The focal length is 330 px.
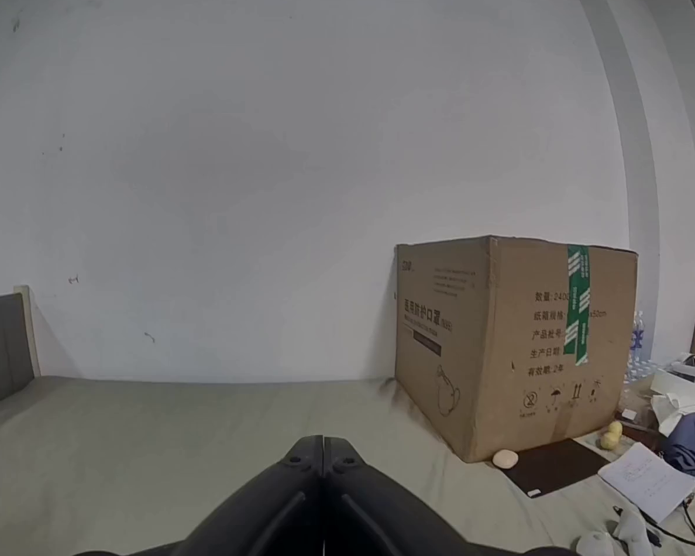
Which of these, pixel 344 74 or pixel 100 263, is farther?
pixel 344 74

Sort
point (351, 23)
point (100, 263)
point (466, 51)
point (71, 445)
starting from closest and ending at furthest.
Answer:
point (71, 445) → point (100, 263) → point (351, 23) → point (466, 51)

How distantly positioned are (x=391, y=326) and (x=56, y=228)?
1410mm

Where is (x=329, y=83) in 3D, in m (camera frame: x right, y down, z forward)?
(-0.058, -0.752, 1.153)

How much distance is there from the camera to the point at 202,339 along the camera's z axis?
1125mm

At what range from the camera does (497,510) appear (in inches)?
18.74

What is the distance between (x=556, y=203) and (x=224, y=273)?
1459 millimetres

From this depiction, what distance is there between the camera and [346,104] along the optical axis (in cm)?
117.0

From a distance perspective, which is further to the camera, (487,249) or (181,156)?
(181,156)

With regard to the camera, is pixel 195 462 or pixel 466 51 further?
pixel 466 51

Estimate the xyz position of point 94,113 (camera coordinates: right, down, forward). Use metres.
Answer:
(-1.003, -0.698, 0.987)

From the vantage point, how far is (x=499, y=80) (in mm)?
1269

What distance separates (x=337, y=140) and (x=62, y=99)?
122.7 centimetres

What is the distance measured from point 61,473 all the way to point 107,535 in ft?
0.823

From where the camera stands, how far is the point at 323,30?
113.5 centimetres

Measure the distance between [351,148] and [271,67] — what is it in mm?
457

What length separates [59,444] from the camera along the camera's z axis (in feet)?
1.792

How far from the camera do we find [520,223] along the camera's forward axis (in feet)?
4.321

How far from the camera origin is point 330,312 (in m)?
1.207

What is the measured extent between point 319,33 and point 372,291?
107.3cm

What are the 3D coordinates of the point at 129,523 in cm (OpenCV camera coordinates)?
(-36.5, 41.6, 37.8)

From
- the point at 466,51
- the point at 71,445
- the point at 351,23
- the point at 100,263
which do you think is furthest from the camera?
the point at 466,51

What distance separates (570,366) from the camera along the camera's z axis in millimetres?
677
